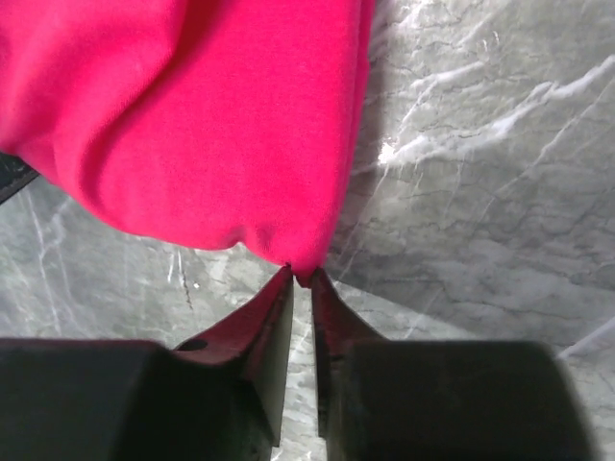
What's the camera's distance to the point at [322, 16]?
Roughly 4.0 inches
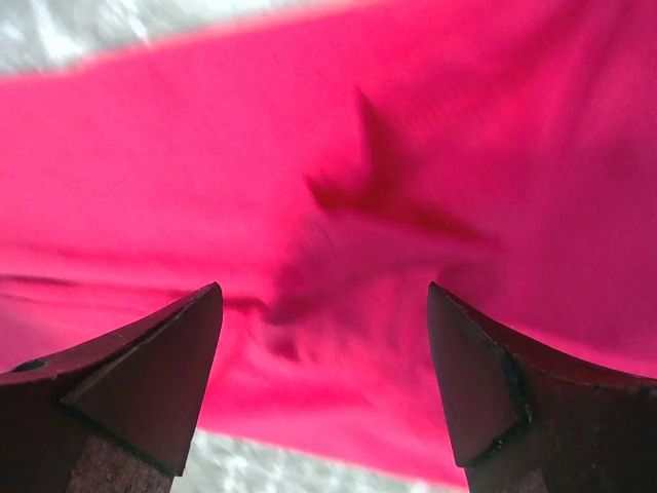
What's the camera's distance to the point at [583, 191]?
Roughly 4.9 inches
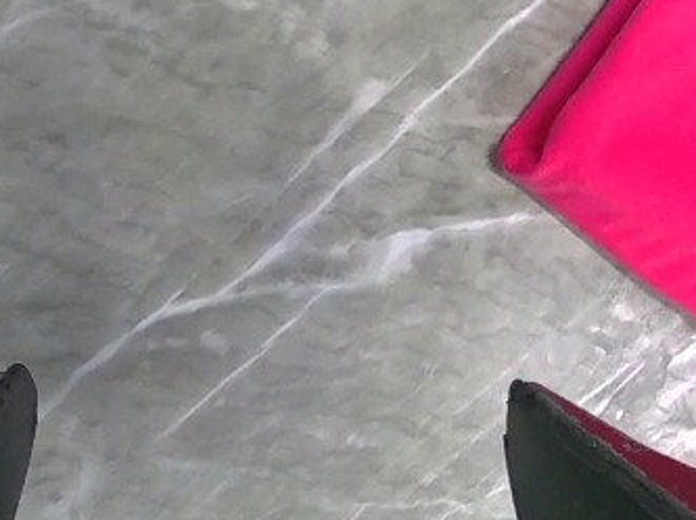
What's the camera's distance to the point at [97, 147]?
Roughly 7.0 inches
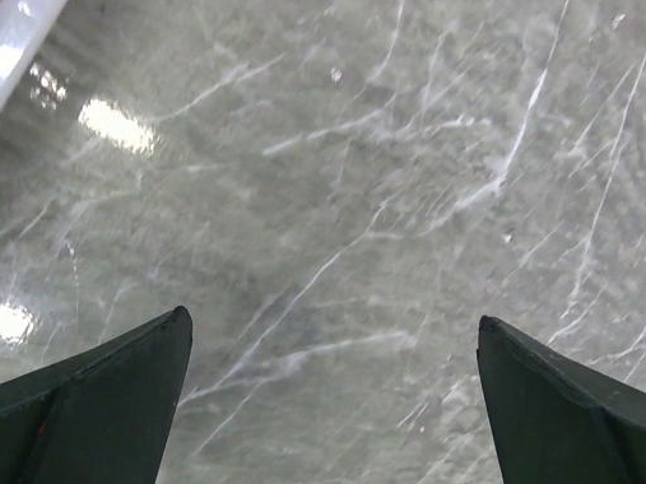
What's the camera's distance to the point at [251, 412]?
Roughly 12.2 inches
